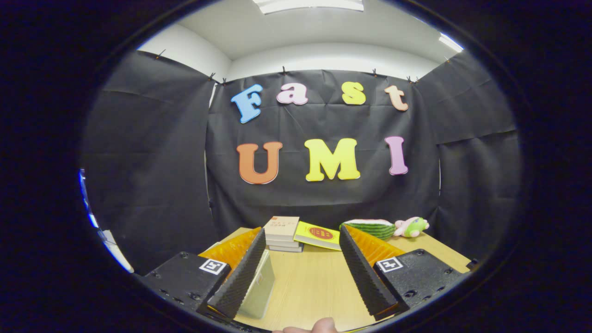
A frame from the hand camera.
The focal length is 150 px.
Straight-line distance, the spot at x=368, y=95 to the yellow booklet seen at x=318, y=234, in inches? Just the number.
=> 45.1
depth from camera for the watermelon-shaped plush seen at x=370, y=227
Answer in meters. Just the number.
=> 0.610
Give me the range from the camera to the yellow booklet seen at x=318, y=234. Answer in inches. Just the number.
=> 24.9
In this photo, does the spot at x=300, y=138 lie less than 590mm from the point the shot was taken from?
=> No
